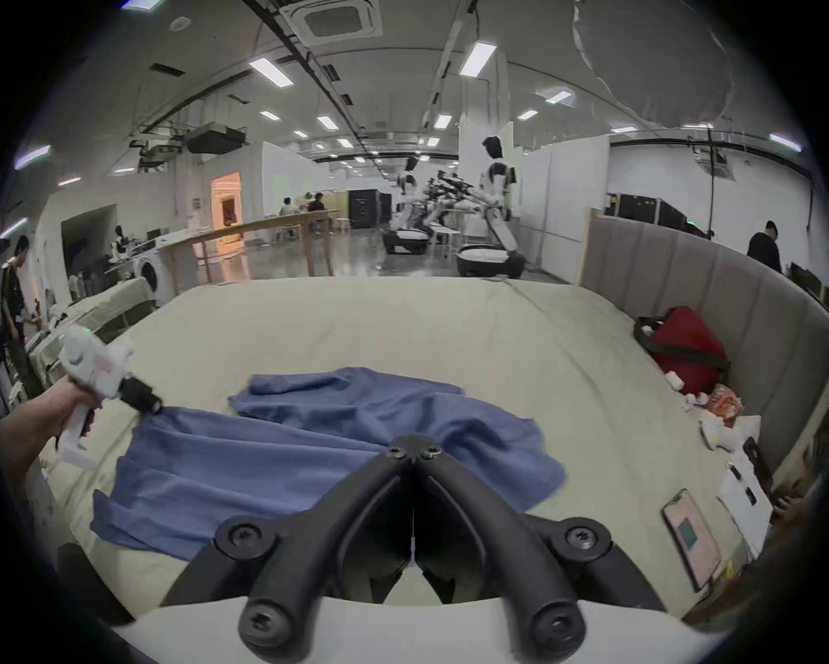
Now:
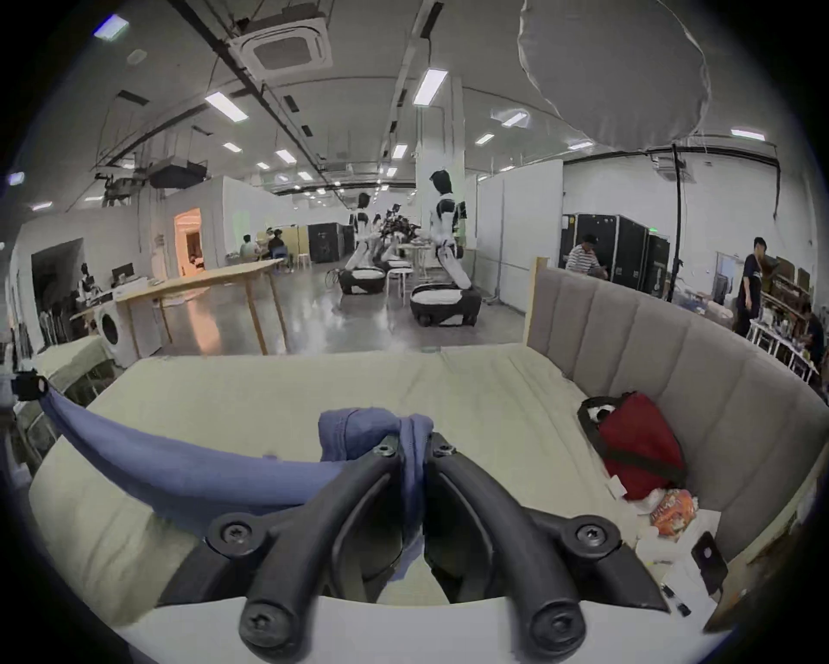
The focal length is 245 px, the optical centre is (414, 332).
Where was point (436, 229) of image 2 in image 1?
[487, 190]
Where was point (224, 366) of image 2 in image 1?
[292, 283]
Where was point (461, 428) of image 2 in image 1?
[539, 325]
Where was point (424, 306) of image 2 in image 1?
[472, 262]
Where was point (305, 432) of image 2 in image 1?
[394, 320]
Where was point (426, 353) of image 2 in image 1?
[493, 282]
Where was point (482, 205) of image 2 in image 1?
[527, 176]
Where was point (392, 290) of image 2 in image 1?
[435, 252]
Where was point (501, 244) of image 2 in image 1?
[545, 213]
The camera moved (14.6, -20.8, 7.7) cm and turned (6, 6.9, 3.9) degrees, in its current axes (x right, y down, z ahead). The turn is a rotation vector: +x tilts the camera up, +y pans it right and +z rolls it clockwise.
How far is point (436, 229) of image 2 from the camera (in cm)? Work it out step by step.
In image 1: (487, 190)
Lens distortion: too large to triangulate
Estimated depth ≈ 216.4 cm
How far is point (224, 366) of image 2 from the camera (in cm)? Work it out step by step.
In image 1: (292, 283)
Lens distortion: too large to triangulate
Estimated depth ≈ 79.4 cm
